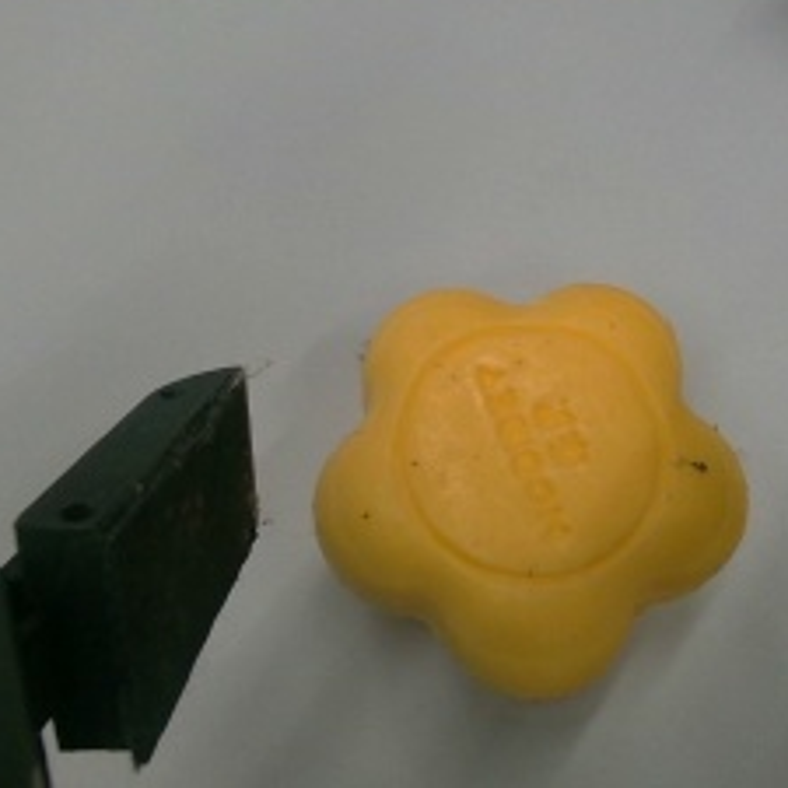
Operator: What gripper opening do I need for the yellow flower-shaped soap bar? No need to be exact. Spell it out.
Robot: Six centimetres
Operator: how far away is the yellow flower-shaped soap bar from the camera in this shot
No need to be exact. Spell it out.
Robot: Eleven centimetres
